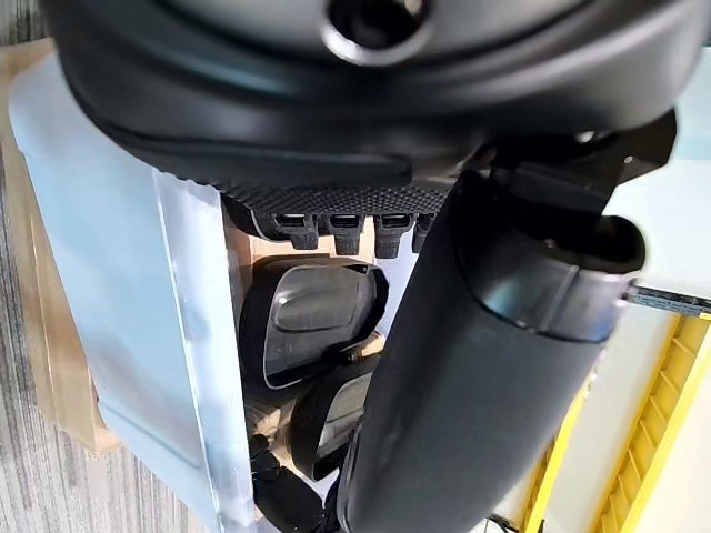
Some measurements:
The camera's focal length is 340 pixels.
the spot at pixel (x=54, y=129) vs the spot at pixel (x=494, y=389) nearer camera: the spot at pixel (x=494, y=389)
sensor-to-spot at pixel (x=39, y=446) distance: 529 mm
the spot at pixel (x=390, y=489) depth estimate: 87 mm
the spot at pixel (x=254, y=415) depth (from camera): 371 mm
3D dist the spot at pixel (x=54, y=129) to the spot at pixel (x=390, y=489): 365 mm
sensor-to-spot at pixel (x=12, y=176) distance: 427 mm
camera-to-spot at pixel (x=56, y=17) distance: 43 mm
